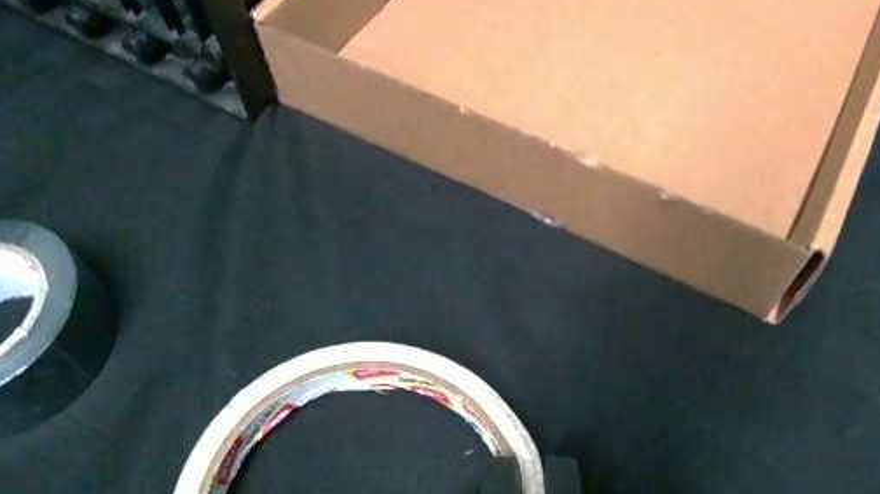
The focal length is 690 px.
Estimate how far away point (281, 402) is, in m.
0.191
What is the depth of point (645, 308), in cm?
21.6
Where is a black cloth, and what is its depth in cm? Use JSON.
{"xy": [844, 466], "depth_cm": 19.0}
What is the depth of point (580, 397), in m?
0.200
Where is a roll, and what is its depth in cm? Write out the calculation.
Pixel: (30, 325)
Edges: (28, 224), (28, 426)
Span in the image = 426 - 224 = 202 px
Actual span ≈ 5.8 cm
Depth = focal length · actual span / span in the image = 690 · 5.8 / 202 = 19.8 cm
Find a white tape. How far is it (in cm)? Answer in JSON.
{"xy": [339, 369], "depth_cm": 19.3}
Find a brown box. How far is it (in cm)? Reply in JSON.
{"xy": [638, 37], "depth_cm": 28.5}
